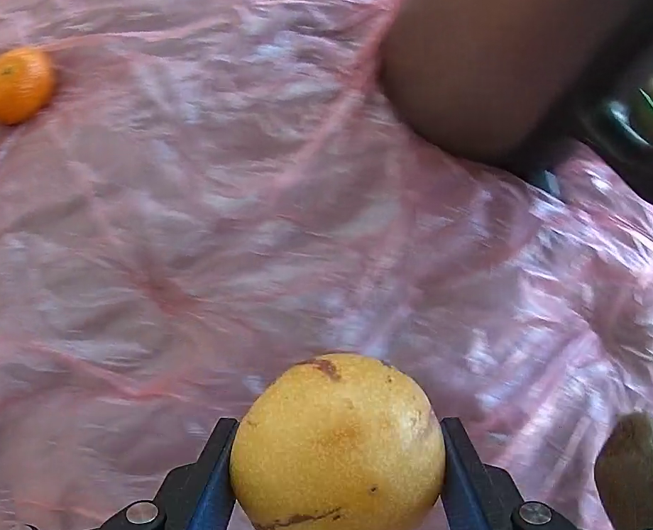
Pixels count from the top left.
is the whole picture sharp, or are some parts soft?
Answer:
some parts are a bit blurry
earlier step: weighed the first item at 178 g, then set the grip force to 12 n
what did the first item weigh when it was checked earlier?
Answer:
178 g
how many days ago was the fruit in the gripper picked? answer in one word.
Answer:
unknown
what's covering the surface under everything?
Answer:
it's covered with a crinkled, shiny pink plastic sheet.
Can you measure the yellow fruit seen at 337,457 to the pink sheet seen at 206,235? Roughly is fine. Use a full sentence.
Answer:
The distance separating the yellow fruit seen at 337,457 and the pink sheet seen at 206,235 is roughly 121 mm.
